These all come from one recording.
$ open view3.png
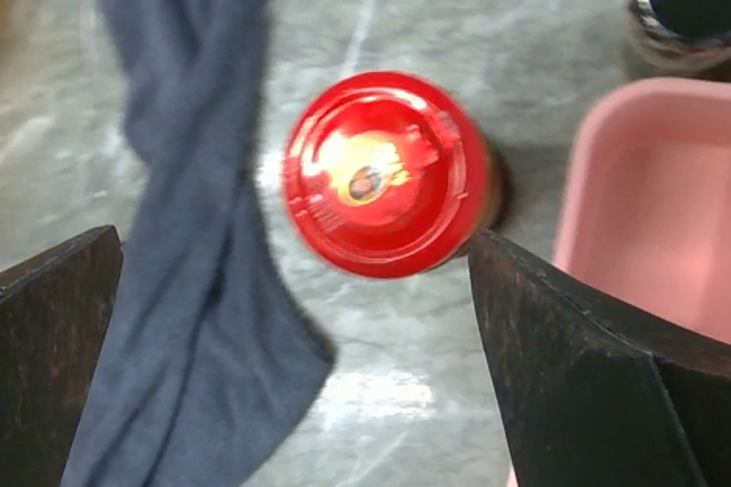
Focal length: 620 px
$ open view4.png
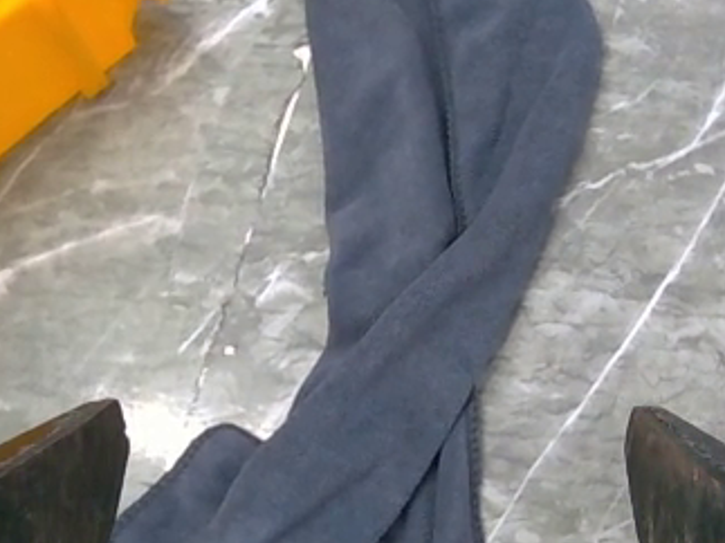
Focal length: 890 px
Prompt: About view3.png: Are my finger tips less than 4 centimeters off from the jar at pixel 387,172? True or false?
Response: False.

